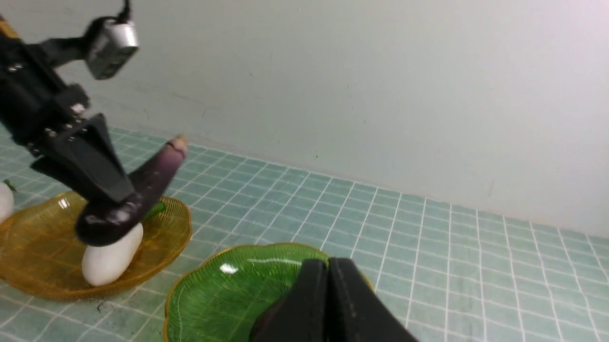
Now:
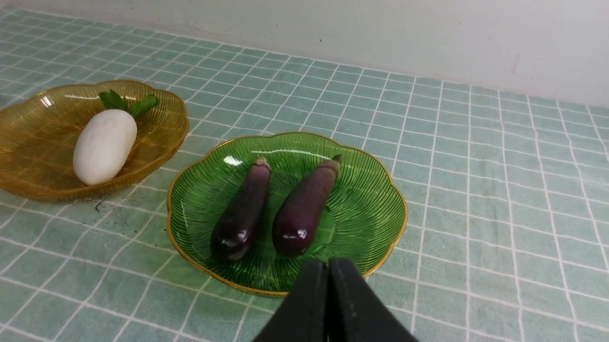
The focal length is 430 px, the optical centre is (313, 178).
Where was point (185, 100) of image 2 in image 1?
[190, 206]
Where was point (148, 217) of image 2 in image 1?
[145, 320]
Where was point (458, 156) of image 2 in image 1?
[439, 271]
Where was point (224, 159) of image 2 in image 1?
[221, 266]
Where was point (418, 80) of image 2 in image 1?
[403, 196]
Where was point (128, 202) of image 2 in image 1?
[128, 303]
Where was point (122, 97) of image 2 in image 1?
hidden
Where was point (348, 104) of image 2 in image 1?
[339, 215]
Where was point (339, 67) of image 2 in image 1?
[332, 180]
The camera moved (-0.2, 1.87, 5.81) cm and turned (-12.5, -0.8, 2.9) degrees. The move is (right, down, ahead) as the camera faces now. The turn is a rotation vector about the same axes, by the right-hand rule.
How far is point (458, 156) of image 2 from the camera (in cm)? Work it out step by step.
Match in image 1: (439, 271)
Lens distortion: small
With the camera's turn undone = (439, 271) rotated by (12.5, 0.8, -2.9) degrees = (445, 170)
Shift in y = 170 - 156 = 14 px
Pixels from centre = 170 - 178 = -8 px
Depth = (focal length * move down - pixels from centre * move ahead) / shift = (430 * 1.87 - (-8) * 5.81) / 14 = (804.1 - (-46.48)) / 14 = 850.58 / 14 = 60.8 cm
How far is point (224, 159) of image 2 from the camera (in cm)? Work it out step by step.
Match in image 1: (221, 266)
Lens distortion: small
With the camera's turn undone = (221, 266) rotated by (12.5, 0.8, -2.9) degrees = (231, 175)
Shift in y = 175 - 159 = 16 px
Pixels from centre = 175 - 178 = -3 px
Depth = (focal length * move down - pixels from centre * move ahead) / shift = (430 * 1.87 - (-3) * 5.81) / 16 = (804.1 - (-17.43)) / 16 = 821.53 / 16 = 51.3 cm
